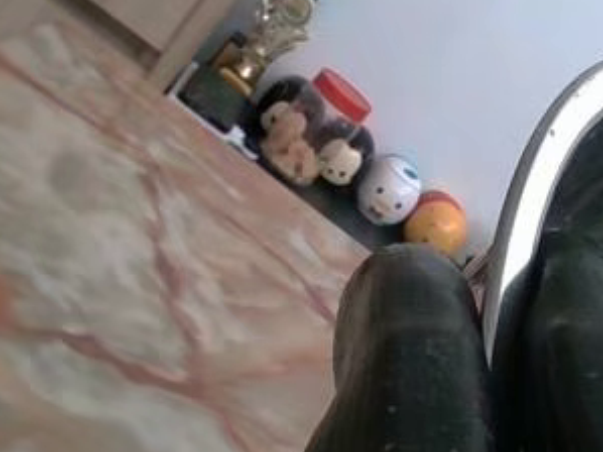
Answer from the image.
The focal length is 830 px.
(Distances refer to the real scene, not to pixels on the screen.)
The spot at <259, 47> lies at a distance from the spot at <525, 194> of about 1.227 meters.
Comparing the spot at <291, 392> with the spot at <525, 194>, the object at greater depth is the spot at <291, 392>.
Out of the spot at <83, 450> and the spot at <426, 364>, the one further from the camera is the spot at <83, 450>.
